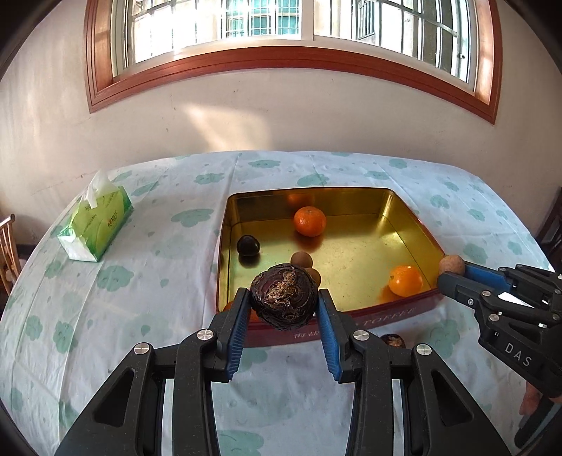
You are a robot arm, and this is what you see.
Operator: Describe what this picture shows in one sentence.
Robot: A black and blue gripper holds a dark brown round object in front of an open box with orange and brown round items in it, while another gripper reaches in from the right.
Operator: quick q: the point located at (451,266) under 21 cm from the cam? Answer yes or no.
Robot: yes
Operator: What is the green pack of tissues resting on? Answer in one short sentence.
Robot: It is resting on the table covered with a patterned cloth.
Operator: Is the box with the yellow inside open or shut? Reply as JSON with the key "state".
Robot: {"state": "open"}
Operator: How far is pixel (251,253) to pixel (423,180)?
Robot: About 44.3 cm, straight-line.
